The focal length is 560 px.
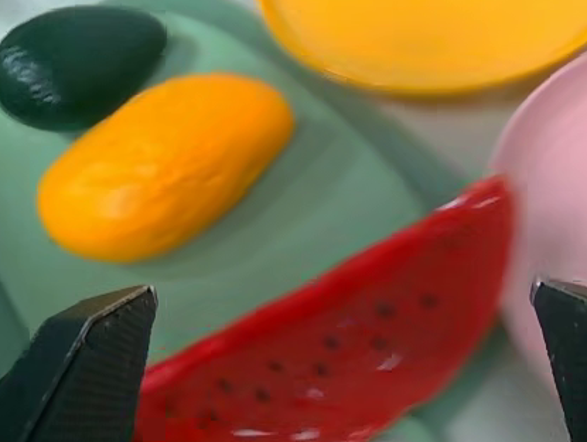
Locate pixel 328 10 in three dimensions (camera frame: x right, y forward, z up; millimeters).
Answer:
(19, 307, 112)

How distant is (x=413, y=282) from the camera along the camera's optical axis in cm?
17.3

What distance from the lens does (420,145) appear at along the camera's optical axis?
0.262 m

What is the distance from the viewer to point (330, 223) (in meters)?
0.249

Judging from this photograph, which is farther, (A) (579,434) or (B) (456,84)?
(B) (456,84)

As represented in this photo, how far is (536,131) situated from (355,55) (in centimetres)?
9.8

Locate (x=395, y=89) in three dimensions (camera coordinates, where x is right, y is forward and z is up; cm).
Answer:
(4.7, 26.3, 6.0)

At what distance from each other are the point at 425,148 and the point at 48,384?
224mm

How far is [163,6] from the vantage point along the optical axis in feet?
1.112

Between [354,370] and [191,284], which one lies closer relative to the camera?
[354,370]

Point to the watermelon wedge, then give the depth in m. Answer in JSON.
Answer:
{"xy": [316, 370], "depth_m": 0.174}

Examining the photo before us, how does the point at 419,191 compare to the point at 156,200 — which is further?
the point at 419,191

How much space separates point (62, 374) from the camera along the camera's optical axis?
0.210ft

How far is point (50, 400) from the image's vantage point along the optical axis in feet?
0.198

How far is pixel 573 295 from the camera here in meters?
0.088

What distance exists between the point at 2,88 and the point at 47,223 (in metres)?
0.083

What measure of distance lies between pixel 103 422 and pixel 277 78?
240mm

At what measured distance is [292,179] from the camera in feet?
0.862
